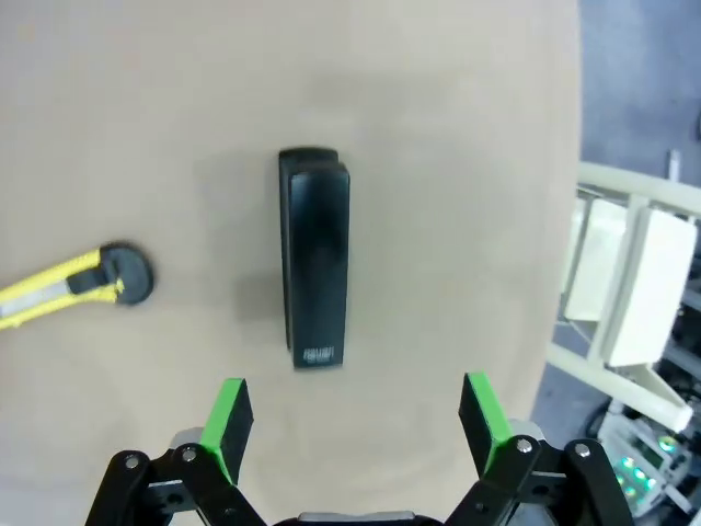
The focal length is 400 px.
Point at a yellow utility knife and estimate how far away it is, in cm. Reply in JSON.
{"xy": [113, 274], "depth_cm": 19.8}
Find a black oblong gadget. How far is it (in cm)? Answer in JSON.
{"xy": [314, 180], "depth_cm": 16.8}
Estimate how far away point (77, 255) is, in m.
0.20
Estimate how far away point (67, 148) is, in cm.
18.1
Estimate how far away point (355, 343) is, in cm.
25.1
